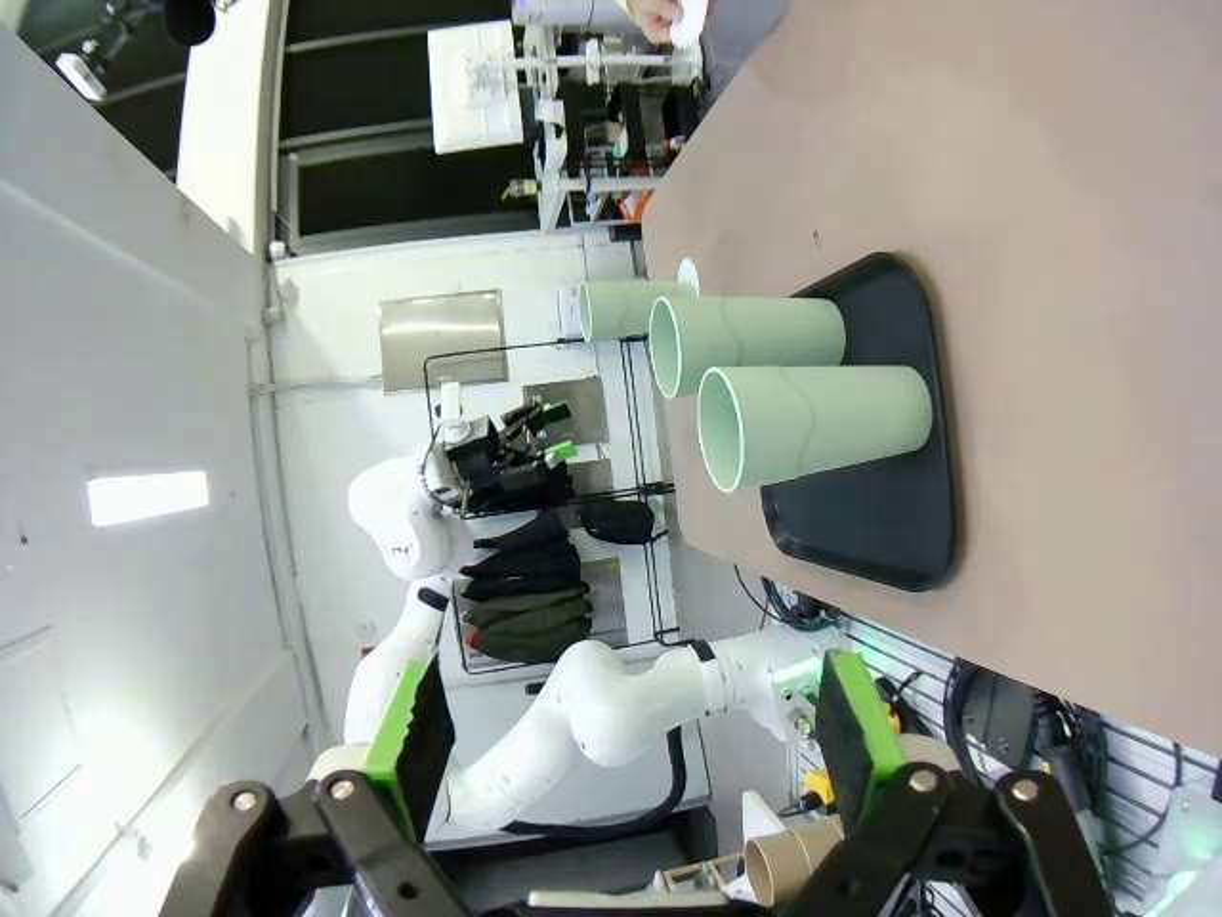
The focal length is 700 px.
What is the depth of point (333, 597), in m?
4.032
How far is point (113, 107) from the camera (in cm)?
314.5
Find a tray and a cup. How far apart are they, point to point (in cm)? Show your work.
Tray: at (875, 520), depth ≈ 57.4 cm
Cup: at (774, 425), depth ≈ 43.4 cm
Offset across the image ≈ 14.2 cm
Depth offset = 57.4 − 43.4 = 14.0 cm
Total distance = √(offset across the image² + depth offset²) = √(14.2² + 14.0²) = 19.9 cm
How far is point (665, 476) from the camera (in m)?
4.410
